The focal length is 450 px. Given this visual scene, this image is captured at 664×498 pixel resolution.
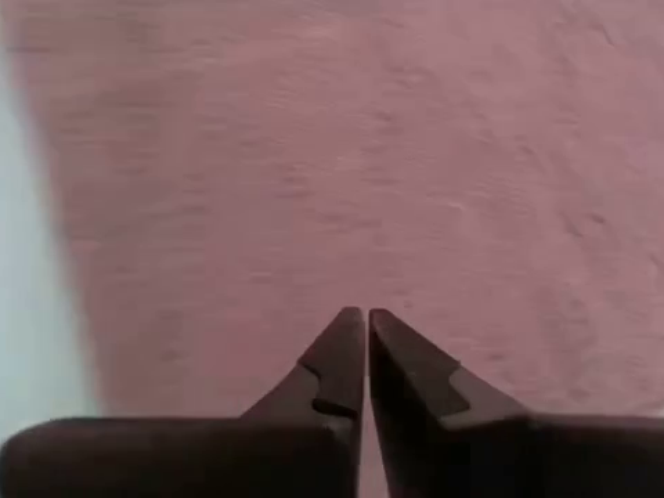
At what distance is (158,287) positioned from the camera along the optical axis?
0.582 ft

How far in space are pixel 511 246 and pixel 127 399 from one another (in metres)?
0.16

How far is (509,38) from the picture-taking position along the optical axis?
20.7 centimetres

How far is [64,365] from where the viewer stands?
169 millimetres

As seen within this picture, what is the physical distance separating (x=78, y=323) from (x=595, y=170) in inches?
8.74

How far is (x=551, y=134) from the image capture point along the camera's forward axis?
0.637 ft

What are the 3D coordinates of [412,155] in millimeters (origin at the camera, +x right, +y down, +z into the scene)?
(35, -40, 192)

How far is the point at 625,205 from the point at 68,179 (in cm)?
23.7

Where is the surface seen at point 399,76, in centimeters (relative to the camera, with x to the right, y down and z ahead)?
(3.0, -7.8, 20.2)

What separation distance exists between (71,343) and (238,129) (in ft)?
0.37

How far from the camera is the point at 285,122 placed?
0.20 m

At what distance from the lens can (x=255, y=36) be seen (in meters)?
0.21

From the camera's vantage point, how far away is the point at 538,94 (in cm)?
19.9

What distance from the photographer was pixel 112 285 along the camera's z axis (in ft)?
0.58

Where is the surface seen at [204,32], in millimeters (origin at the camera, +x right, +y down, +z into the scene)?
(-62, -104, 212)

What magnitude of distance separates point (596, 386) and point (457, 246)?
0.07 metres

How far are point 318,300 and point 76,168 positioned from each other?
12.2 centimetres

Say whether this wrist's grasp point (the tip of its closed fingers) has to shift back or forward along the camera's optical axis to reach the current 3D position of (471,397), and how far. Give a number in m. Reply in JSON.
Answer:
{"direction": "back", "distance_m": 0.046}

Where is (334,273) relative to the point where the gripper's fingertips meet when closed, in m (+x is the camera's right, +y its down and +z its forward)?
(-0.008, -0.009, 0.069)

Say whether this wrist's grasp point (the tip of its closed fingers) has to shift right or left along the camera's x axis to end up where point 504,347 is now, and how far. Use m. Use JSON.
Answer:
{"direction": "right", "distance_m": 0.057}

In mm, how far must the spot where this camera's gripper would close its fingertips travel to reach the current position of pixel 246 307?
78

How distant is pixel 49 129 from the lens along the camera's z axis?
19.6cm
